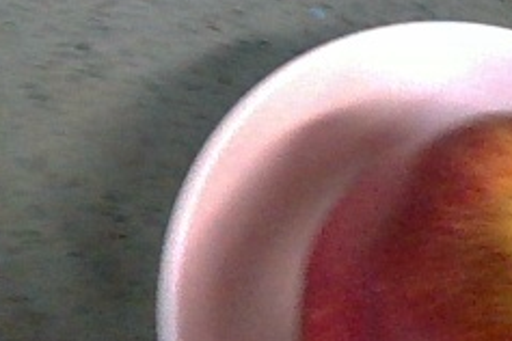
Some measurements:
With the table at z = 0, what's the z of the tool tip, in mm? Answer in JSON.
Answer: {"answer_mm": 99}
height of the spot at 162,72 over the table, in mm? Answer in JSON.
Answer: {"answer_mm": 0}
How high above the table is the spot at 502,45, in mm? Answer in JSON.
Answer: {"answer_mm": 44}
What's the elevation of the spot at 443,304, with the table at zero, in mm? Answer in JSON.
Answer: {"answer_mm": 62}
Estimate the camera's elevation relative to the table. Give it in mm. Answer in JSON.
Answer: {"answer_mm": 195}
